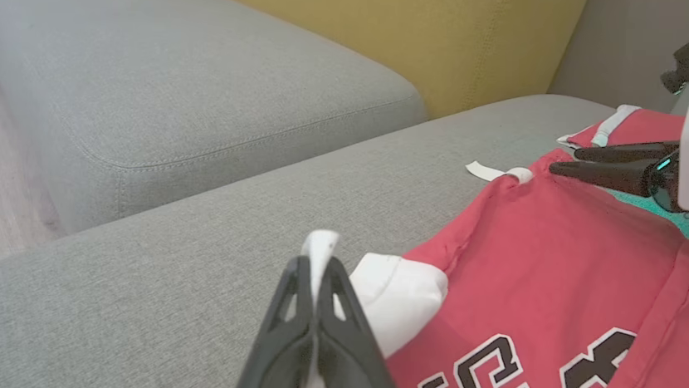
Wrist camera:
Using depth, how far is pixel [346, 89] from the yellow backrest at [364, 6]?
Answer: 28.6 cm
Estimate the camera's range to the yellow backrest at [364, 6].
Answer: 82.2 cm
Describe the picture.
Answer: A red garment with white trim and black-and-white lettering lies on a grey sofa with a yellow section behind it, with dark gripper fingers near the bottom and right edges.
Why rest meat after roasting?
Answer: To help it keep its juices
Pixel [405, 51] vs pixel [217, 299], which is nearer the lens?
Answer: pixel [217, 299]
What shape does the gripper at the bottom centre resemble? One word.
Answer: Triangle
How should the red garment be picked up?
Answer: Pinch a loose edge of the fabric gently and lift slowly so it doesn't snag or tear.
